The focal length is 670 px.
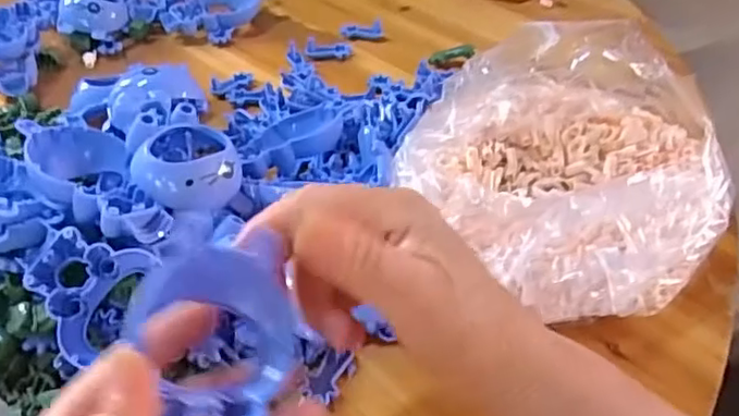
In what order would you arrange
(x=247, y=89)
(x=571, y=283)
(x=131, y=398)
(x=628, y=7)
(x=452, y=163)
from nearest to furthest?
(x=131, y=398)
(x=571, y=283)
(x=452, y=163)
(x=247, y=89)
(x=628, y=7)

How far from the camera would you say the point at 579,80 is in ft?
1.503

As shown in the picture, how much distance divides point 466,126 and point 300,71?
0.623ft

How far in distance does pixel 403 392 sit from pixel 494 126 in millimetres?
210

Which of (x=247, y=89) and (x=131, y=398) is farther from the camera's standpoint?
(x=247, y=89)

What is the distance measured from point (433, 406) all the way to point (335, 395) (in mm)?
51

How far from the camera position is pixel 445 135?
417 mm

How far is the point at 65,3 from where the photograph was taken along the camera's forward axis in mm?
594

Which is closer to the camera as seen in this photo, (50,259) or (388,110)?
(50,259)

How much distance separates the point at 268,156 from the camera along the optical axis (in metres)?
0.440

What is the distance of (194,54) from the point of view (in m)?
0.595

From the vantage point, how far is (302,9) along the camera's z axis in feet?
2.203

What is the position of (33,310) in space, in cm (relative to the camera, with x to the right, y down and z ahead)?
(-17.1, 5.2, 33.2)

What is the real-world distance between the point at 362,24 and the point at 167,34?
184 millimetres

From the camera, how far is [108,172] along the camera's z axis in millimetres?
392

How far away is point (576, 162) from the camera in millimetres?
464

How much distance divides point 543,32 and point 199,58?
297 mm

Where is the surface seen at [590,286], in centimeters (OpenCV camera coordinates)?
(11.9, 4.3, 36.8)

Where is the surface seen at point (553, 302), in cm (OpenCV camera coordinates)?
(9.9, 5.1, 36.8)

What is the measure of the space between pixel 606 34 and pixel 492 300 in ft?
0.952

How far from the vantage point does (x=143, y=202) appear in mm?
357

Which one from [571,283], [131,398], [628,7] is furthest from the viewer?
[628,7]

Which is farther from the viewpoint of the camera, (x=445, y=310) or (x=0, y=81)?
(x=0, y=81)
